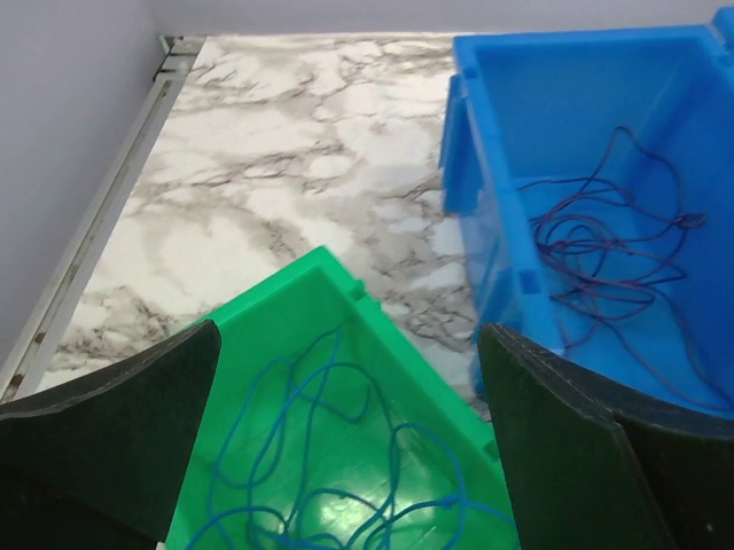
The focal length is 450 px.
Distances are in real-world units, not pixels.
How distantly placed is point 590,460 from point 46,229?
0.403m

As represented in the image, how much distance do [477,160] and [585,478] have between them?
21.7cm

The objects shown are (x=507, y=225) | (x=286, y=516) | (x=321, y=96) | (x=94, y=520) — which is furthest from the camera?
(x=321, y=96)

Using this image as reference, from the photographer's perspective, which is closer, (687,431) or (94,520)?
(687,431)

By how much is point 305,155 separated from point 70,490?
1.076 ft

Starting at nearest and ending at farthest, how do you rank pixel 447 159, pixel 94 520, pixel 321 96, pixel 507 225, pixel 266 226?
pixel 94 520 → pixel 507 225 → pixel 447 159 → pixel 266 226 → pixel 321 96

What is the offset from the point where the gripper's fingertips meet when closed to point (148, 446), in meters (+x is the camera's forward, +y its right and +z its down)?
(-0.049, -0.043, 0.019)

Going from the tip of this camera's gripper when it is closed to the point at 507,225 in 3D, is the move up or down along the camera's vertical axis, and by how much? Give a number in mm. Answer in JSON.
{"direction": "up", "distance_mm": 42}

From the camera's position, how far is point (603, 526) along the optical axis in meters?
0.073

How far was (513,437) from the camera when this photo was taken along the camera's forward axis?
0.119m

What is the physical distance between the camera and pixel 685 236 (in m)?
0.272

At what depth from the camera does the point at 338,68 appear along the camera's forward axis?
0.436m

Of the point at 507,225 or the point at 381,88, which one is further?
the point at 381,88

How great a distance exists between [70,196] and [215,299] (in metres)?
0.184

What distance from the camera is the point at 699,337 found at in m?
0.266

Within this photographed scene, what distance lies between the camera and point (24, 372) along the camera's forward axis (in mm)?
297

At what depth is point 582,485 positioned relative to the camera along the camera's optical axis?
0.263ft

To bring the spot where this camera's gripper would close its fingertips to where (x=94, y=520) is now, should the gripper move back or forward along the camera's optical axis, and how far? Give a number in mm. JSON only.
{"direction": "back", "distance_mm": 68}

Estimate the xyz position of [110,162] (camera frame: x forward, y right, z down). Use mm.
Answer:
(414, -242, -110)

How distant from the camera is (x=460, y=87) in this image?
0.254 metres

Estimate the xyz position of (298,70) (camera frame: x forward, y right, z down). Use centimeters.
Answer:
(43.6, -7.0, -20.5)

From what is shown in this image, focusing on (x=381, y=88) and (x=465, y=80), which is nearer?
(x=465, y=80)

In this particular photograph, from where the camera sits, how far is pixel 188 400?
12.2 centimetres

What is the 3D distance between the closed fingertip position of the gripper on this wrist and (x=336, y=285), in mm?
68

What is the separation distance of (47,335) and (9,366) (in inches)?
1.33

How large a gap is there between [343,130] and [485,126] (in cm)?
19.3

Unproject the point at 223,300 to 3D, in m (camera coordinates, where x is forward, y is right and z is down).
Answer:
(0.300, -0.098, 0.014)
